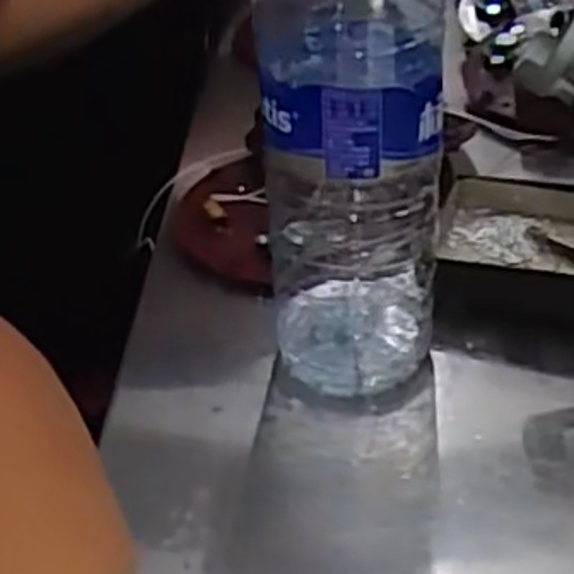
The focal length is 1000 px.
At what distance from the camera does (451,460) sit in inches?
16.78

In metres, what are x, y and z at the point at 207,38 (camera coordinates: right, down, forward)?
(-0.056, -0.174, 0.697)

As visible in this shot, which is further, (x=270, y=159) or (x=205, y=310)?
(x=205, y=310)

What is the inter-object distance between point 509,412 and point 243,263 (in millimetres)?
140

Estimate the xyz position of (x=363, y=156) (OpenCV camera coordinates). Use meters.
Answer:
(0.025, -0.043, 0.330)

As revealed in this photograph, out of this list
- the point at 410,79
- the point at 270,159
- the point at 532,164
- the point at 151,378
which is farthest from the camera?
the point at 532,164

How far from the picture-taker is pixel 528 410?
423 millimetres

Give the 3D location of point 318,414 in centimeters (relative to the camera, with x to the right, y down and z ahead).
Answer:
(1.3, 5.2, 41.4)

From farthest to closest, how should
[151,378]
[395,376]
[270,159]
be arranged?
[151,378]
[395,376]
[270,159]

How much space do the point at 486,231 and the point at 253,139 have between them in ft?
0.533

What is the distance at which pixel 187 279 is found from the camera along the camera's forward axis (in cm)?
48.1

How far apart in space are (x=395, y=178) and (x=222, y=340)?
0.479 ft

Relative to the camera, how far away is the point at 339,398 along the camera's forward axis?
397mm

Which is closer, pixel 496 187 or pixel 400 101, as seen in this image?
pixel 400 101

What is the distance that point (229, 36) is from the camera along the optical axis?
0.705 metres

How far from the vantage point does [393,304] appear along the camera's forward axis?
16.28 inches

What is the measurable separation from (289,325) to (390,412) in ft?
0.184

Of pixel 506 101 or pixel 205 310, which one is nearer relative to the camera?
pixel 205 310

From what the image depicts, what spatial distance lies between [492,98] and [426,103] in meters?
0.258

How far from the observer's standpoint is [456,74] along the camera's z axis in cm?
64.4

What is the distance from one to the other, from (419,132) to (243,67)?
0.396 meters

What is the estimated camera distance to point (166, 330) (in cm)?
46.9

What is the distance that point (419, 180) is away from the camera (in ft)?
1.115
